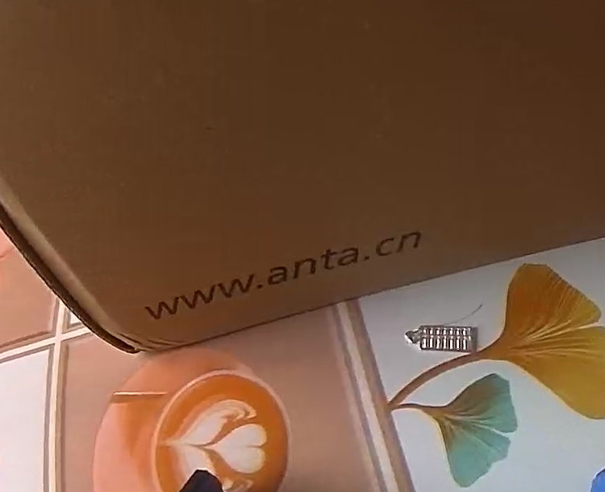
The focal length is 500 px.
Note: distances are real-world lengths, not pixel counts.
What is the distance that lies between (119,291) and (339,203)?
0.059m

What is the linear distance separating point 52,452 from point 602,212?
18.7 cm

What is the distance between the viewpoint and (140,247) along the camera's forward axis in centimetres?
11.2

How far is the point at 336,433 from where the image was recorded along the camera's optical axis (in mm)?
120

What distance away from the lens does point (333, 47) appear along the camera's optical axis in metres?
0.084

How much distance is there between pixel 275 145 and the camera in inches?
3.89

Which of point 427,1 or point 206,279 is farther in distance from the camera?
point 206,279

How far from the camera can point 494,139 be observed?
106 millimetres

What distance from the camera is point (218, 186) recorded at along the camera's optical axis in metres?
0.104

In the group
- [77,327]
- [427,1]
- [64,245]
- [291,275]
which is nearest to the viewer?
[427,1]

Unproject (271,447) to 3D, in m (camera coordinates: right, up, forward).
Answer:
(-0.009, -0.051, 0.121)

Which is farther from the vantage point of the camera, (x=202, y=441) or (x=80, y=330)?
(x=80, y=330)

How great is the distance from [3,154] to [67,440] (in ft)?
0.297

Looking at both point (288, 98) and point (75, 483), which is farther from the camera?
point (75, 483)

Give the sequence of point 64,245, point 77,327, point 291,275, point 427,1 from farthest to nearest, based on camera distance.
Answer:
1. point 77,327
2. point 291,275
3. point 64,245
4. point 427,1

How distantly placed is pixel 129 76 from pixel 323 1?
3.5 cm

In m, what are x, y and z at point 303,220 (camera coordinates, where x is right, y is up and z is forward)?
(0.000, 0.006, 0.117)

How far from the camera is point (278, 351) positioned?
5.49 inches

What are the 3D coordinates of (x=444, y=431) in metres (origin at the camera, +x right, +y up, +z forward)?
(0.035, -0.046, 0.115)

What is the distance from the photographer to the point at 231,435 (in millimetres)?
125

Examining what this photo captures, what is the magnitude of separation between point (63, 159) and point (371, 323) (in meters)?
0.093

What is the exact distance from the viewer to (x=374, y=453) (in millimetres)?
115
